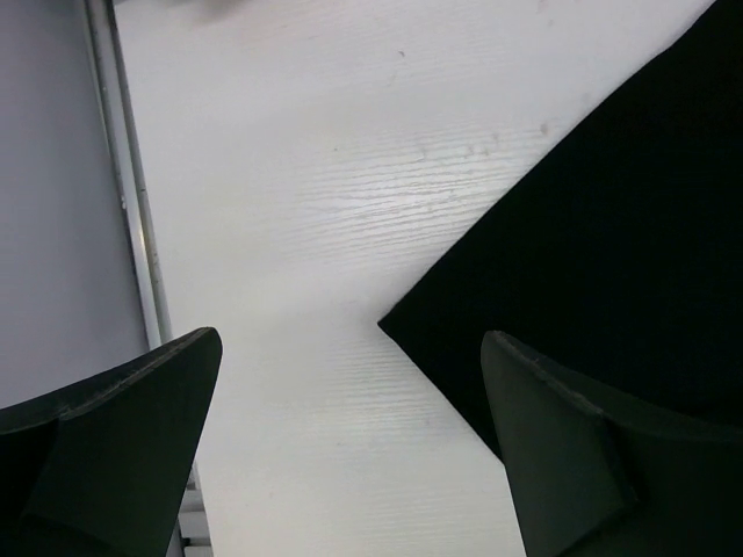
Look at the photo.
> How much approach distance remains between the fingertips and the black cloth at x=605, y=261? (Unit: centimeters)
11 centimeters
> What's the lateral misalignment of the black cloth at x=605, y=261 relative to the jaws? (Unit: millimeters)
153 millimeters right
